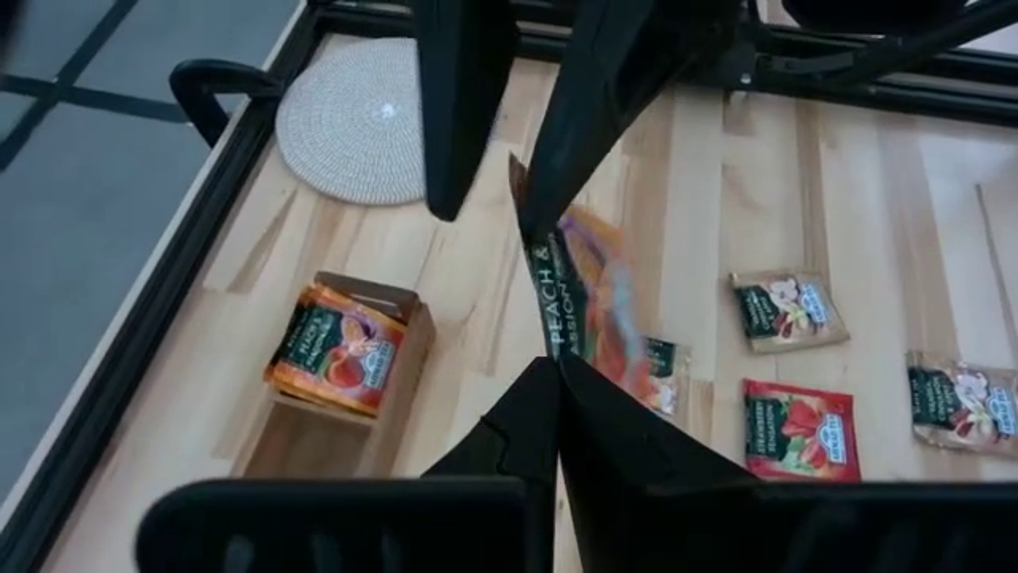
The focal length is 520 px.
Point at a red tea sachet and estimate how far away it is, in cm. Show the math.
Position in the image: (800, 420)
Edges: (746, 429), (853, 432)
Size in the image = √((853 - 746)² + (432 - 429)²) = 107 px
Physical size ≈ 7.2 cm
Distance = focal length · physical size / size in the image = 520 · 7.2 / 107 = 35.0 cm
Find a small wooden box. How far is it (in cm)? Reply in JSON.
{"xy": [320, 443], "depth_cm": 34.0}
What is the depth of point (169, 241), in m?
0.402
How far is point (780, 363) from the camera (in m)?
0.371
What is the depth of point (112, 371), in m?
0.356
